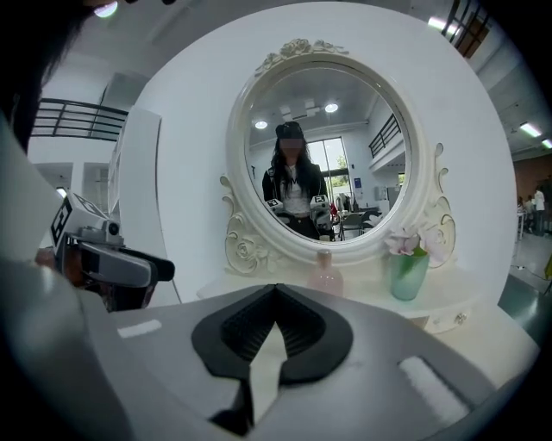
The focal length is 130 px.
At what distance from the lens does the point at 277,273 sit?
1.124 feet

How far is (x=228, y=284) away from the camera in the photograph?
34.7 cm

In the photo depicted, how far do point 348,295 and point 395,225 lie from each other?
18.1 cm

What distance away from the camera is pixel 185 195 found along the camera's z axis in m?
0.530

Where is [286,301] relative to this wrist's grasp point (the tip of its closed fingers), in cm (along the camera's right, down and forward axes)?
(1.4, 0.6, -2.2)

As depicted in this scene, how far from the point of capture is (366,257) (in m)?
0.250

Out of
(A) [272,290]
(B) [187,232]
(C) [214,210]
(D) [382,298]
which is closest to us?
(A) [272,290]

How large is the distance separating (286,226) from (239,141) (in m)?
0.278

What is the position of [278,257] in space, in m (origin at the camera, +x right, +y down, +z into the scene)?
(0.005, 0.102, 0.338)

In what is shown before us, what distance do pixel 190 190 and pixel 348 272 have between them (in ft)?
2.129

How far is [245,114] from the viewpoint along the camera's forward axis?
32.5 cm

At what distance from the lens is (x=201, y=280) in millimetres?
564

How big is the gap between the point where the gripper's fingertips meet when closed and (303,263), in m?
0.223

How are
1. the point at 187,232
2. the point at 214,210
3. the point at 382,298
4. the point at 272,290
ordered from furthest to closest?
1. the point at 187,232
2. the point at 214,210
3. the point at 382,298
4. the point at 272,290

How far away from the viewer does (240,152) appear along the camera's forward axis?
0.338 meters

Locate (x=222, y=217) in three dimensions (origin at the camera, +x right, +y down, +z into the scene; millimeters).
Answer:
(-189, -8, 442)

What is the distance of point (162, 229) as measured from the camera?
26.99 inches

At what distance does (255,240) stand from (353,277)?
0.266 meters

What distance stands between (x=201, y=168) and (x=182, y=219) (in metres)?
0.278

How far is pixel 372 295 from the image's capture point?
21.7 cm

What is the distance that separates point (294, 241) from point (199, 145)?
532 millimetres

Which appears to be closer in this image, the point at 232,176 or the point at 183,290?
the point at 232,176

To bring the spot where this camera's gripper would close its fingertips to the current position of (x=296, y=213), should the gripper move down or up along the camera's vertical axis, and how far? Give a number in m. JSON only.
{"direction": "up", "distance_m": 0.070}

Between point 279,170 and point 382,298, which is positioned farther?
point 279,170

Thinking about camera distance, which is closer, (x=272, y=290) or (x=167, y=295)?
(x=272, y=290)

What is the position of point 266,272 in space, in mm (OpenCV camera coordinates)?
(-27, 150, 353)

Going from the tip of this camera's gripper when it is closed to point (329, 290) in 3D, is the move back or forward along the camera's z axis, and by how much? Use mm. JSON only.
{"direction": "forward", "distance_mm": 122}
